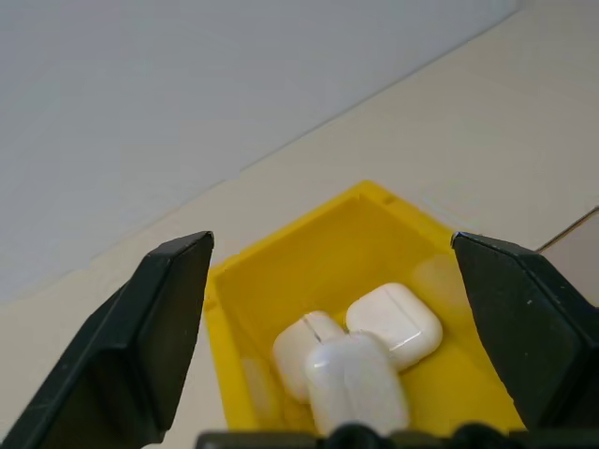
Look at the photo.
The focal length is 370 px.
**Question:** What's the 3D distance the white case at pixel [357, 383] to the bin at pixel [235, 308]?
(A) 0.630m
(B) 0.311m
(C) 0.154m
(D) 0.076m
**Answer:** D

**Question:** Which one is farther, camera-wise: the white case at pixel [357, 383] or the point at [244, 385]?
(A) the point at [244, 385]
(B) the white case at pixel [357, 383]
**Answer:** B

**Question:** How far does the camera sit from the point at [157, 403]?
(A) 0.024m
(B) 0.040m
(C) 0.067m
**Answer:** C

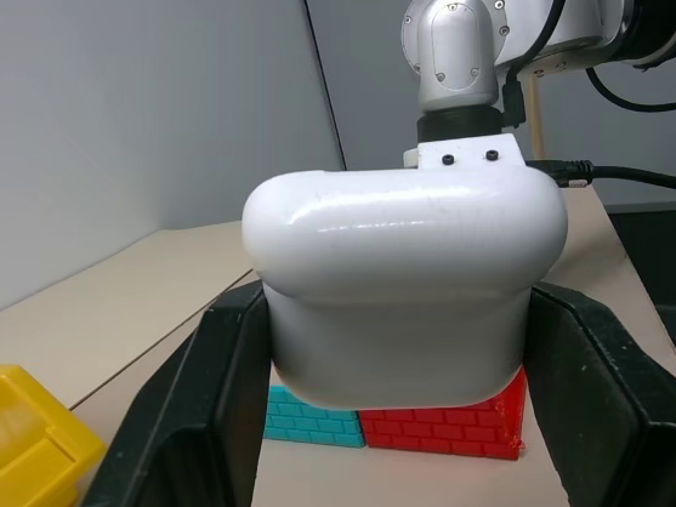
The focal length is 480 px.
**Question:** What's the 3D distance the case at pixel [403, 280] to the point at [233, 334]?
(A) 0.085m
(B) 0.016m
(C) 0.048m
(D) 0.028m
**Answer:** D

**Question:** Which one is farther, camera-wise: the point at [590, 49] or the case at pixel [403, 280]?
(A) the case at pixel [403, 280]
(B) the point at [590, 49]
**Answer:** B

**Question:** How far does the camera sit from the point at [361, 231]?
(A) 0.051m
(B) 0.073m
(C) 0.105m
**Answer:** B

